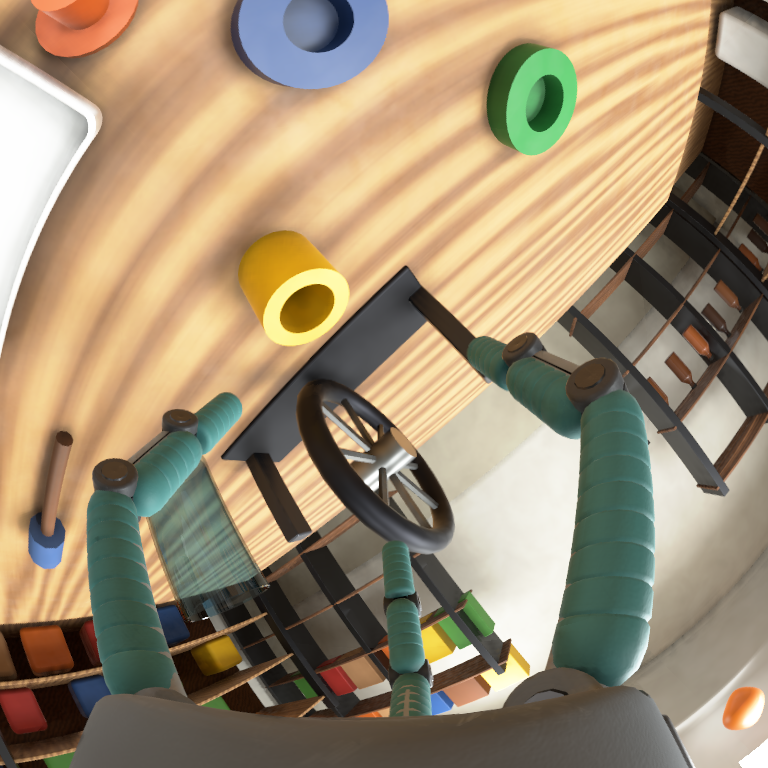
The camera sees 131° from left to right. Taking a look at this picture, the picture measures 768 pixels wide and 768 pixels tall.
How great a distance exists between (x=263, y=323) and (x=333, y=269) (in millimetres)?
49

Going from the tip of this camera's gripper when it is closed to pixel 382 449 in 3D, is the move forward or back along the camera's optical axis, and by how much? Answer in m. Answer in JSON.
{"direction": "forward", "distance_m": 0.131}

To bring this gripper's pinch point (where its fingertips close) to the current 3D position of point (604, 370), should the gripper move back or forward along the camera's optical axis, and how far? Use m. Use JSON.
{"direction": "back", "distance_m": 0.097}

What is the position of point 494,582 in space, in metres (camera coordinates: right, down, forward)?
(0.961, 1.727, 2.470)

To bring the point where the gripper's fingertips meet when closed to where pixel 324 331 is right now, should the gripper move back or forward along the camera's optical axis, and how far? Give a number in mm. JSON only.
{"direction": "forward", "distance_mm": 50}

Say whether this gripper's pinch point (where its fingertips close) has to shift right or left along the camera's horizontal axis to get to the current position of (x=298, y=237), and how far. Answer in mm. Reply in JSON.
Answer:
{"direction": "left", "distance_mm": 45}

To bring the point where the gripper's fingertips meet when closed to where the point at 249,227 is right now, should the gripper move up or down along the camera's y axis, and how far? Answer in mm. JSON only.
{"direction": "up", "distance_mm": 125}

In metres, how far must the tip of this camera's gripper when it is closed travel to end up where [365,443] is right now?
0.14

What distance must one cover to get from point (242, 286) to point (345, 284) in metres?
0.07

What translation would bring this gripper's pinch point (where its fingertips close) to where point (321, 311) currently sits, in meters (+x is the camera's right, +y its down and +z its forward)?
(-0.032, -0.078, 0.045)

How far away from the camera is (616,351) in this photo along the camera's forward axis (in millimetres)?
1817

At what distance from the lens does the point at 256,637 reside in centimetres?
273.8

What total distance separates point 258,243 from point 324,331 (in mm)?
71

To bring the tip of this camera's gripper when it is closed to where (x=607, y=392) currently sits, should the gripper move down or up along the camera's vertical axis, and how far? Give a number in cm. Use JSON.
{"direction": "up", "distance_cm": 2.9}

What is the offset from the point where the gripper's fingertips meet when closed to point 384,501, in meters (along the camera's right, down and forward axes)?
(0.008, 0.057, 0.080)

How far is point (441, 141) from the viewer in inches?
7.81

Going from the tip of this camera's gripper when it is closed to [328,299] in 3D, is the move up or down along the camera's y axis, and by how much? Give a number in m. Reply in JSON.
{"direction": "up", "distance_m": 0.084}

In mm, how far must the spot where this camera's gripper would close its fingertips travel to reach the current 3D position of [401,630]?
91

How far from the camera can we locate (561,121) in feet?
0.68

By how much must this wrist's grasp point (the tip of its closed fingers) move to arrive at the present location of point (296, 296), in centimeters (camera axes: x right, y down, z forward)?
(-5.2, -9.1, 5.6)
